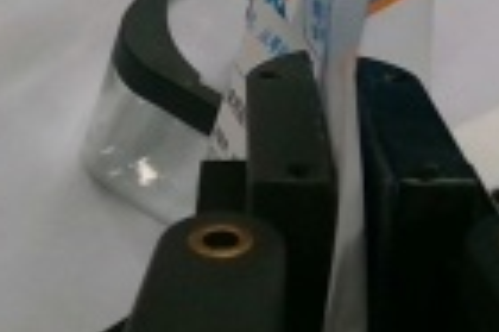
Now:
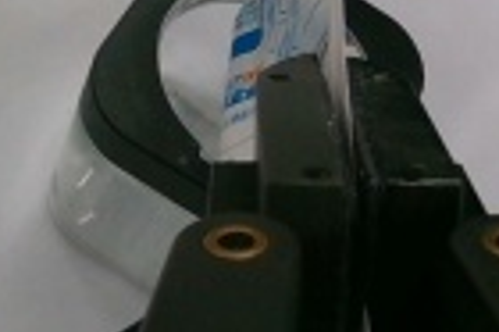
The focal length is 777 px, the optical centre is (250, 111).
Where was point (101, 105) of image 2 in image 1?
[129, 49]
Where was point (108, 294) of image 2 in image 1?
[141, 234]
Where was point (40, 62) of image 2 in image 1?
[73, 60]
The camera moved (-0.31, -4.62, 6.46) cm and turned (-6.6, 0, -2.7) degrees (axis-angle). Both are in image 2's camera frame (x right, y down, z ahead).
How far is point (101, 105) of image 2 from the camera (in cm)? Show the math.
In image 1: (129, 49)
Lens distortion: small
Without the rotation = (129, 49) rotated by (6.6, 0, 2.7) degrees = (132, -48)
Parallax in y = -48 - 105 = -153 px
Pixels from centre = -48 - 111 = -159 px
Depth = (focal length × move down - pixels from centre × move ahead) / parallax = (777 × (-4.62) - (-159) × 6.46) / (-153) = (-3589.74 - (-1027.14)) / (-153) = -2562.6 / (-153) = 16.7 cm
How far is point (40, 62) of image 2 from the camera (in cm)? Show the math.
In image 1: (73, 60)
Lens distortion: small
Without the rotation = (73, 60) rotated by (6.6, 0, 2.7) degrees = (75, -39)
Parallax in y = -39 - 62 = -101 px
Pixels from centre = -39 - 111 = -150 px
Depth = (focal length × move down - pixels from centre × move ahead) / parallax = (777 × (-4.62) - (-150) × 6.46) / (-101) = (-3589.74 - (-969)) / (-101) = -2620.74 / (-101) = 25.9 cm
